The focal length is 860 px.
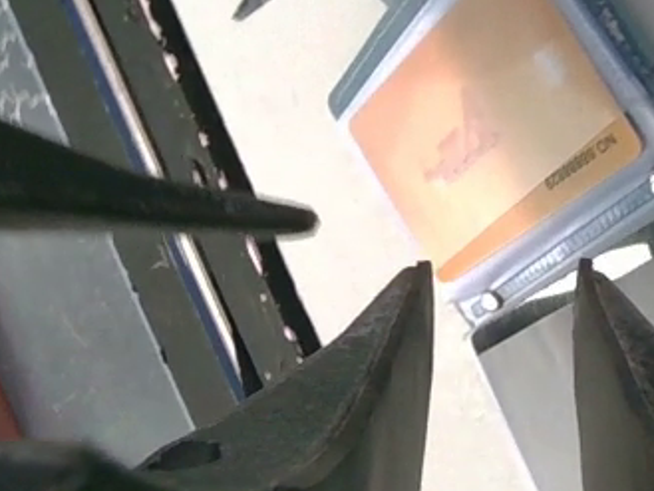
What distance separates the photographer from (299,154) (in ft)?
0.97

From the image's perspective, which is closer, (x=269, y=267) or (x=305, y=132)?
(x=305, y=132)

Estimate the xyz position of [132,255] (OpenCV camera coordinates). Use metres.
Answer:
(-0.086, 0.004, 0.423)

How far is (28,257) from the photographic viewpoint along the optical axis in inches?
21.87

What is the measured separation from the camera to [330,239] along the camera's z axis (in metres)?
0.30

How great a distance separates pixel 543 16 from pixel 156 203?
0.09m

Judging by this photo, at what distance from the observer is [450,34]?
202mm

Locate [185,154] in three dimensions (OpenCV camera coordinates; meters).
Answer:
(-0.054, -0.037, 0.356)

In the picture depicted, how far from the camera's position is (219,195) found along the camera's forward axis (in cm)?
16.6

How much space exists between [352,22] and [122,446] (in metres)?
0.36

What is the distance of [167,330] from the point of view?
0.42 metres

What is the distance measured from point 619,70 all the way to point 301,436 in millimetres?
120

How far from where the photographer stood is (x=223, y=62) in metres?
0.31

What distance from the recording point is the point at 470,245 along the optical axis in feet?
0.74

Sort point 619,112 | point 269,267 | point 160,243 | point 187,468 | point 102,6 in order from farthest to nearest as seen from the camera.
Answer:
point 160,243
point 102,6
point 269,267
point 619,112
point 187,468

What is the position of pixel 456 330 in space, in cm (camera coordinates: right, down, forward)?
(3.9, 2.6, 25.9)

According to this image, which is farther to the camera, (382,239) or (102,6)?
(102,6)

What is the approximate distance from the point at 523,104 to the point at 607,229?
35mm

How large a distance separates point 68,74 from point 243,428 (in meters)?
0.36

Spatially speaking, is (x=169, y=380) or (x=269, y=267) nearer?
(x=269, y=267)

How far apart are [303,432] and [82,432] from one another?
0.54 metres

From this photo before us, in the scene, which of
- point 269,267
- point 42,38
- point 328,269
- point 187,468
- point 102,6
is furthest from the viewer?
point 42,38

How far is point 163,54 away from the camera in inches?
13.47
